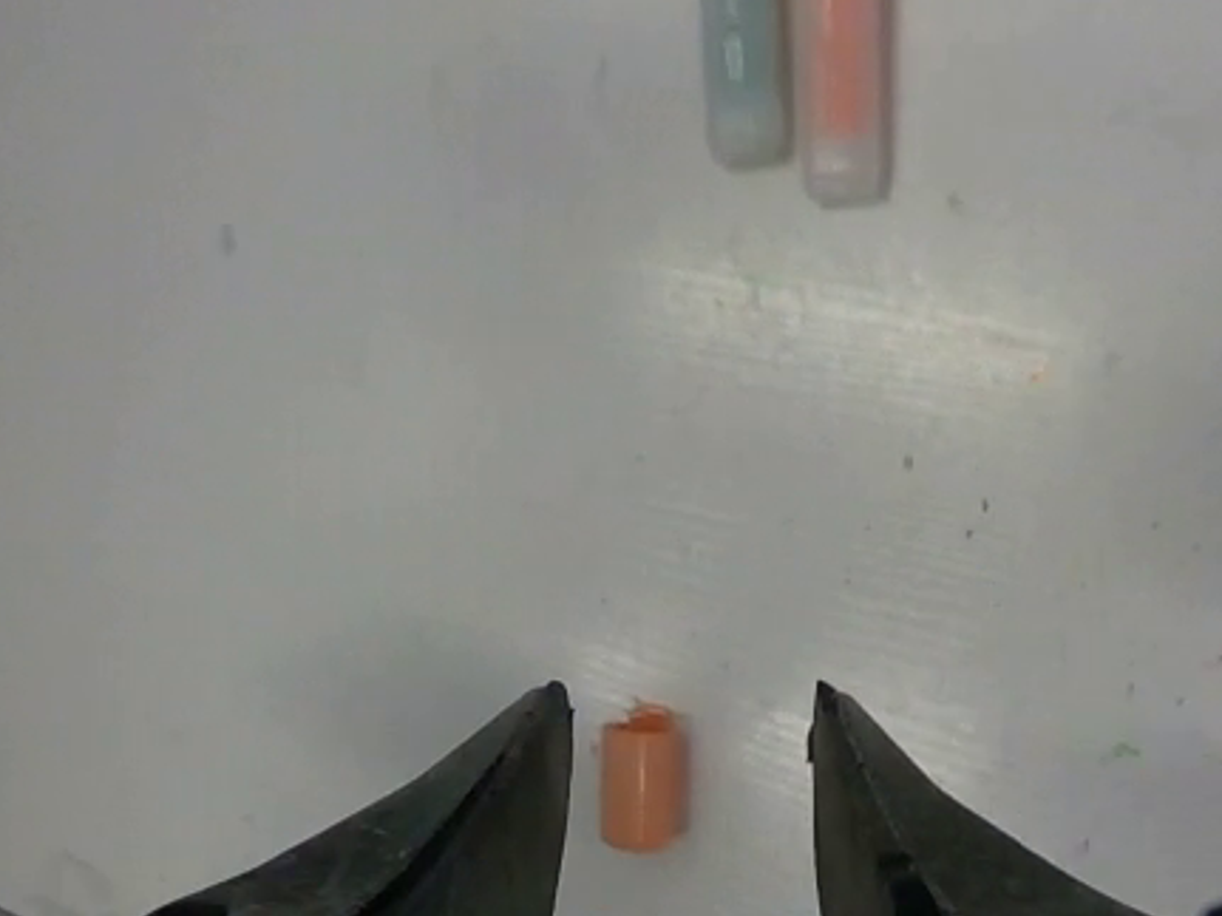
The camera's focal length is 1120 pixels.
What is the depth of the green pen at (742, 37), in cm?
34.1
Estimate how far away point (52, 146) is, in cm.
46.2
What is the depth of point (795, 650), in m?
0.351
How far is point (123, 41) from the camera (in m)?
0.443
